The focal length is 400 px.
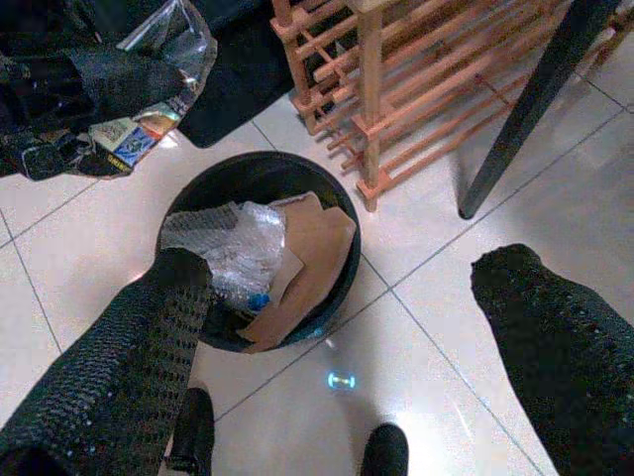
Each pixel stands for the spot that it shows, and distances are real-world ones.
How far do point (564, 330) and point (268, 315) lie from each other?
1.403ft

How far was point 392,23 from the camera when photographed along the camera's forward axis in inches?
19.09

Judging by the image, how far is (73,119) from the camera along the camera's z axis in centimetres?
19.8

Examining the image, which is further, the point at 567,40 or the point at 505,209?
the point at 505,209

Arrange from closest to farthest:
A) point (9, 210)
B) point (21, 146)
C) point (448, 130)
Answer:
point (21, 146) < point (448, 130) < point (9, 210)

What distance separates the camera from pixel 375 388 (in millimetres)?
589

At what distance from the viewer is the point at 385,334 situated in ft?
2.01

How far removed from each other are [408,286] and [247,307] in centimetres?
25.8

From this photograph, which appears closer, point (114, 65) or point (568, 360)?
point (568, 360)

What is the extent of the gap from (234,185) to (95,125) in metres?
0.31

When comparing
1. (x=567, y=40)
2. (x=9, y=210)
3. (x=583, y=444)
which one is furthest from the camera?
(x=9, y=210)

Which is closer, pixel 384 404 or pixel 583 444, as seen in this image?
pixel 583 444

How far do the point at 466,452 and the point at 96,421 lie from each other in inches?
23.92

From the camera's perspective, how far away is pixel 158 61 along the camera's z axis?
0.23 metres

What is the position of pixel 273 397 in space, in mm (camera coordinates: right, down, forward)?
(-64, 252, 607)

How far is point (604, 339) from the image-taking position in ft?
0.20

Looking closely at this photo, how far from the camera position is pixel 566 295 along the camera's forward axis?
7.1 centimetres

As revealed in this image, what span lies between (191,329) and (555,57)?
0.37 m

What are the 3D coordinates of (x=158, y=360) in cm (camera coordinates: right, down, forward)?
(-2.8, 2.2, 7.0)

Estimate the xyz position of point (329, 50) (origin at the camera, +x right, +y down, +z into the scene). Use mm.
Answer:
(22, -292, 637)

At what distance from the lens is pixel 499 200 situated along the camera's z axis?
65.0 cm

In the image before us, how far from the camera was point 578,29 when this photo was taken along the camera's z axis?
29.6 centimetres

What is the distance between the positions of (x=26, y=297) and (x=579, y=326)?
0.88m
